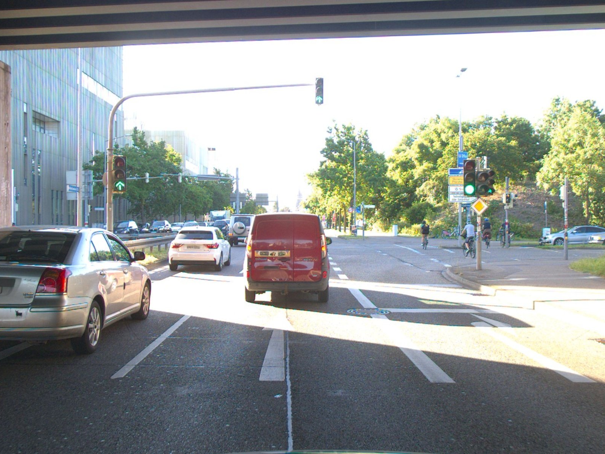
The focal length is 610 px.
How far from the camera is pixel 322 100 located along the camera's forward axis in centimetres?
2004

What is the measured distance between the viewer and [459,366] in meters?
6.92

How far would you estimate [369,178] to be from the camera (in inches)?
2508

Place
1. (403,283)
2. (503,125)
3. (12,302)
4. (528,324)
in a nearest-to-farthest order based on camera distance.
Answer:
(12,302) < (528,324) < (403,283) < (503,125)

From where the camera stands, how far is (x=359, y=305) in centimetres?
1191

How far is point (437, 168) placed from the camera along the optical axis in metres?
79.2

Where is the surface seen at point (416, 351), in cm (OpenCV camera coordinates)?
(143, 148, 763)

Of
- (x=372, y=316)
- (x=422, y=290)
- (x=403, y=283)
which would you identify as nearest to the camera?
(x=372, y=316)

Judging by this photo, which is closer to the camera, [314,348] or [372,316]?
[314,348]

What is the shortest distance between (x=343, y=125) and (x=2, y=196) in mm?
57126

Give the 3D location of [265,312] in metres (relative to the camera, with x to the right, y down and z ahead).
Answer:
(-0.66, 1.46, 11.00)

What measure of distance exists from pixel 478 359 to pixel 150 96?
620 inches

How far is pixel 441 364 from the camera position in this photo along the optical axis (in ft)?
22.7

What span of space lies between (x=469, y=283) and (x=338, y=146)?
169 feet

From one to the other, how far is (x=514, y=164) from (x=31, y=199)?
50.2 metres

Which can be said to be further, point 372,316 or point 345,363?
point 372,316

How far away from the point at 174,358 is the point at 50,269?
5.62ft

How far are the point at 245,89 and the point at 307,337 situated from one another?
13.1 m

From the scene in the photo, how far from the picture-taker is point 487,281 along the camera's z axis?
15770 mm

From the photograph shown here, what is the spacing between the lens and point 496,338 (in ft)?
27.9

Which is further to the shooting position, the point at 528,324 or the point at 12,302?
the point at 528,324

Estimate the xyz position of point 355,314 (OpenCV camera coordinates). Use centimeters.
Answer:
(93, 146, 1073)

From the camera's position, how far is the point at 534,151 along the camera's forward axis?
77525mm
